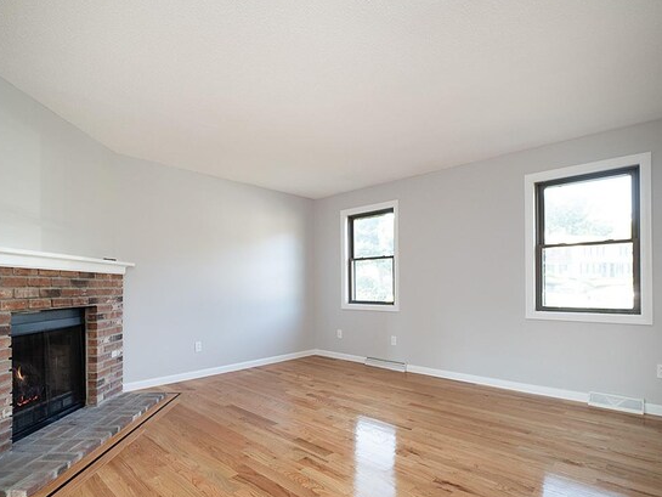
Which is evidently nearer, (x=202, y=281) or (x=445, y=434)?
(x=445, y=434)

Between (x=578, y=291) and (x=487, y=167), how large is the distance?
156cm

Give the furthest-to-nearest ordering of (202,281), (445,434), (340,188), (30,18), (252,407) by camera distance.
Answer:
(340,188)
(202,281)
(252,407)
(445,434)
(30,18)

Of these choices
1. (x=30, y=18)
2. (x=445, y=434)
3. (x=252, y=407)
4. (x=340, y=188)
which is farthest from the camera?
(x=340, y=188)

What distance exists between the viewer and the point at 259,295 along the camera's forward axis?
524 cm

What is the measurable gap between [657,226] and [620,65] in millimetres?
1576

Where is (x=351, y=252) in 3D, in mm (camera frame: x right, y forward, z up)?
(300, 5781, -59)

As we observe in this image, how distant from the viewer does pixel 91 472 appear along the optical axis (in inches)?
85.9

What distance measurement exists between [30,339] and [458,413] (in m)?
3.40

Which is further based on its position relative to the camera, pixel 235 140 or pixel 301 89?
pixel 235 140

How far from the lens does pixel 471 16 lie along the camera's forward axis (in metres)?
2.02

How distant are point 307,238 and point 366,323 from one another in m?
1.62

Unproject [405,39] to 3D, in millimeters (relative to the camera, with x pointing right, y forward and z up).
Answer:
(408, 2188, 1160)

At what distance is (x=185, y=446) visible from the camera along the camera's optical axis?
2563 mm

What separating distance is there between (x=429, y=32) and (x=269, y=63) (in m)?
0.94

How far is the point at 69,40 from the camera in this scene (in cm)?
210

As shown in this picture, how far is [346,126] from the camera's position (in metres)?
3.37

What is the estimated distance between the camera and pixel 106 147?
3.76 meters

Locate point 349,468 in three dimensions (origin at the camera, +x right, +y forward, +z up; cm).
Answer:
(11, 229, -132)

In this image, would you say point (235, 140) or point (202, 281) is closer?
point (235, 140)

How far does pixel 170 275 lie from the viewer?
4.28 m

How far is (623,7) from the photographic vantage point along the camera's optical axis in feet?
6.53

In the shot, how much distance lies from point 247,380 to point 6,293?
257cm
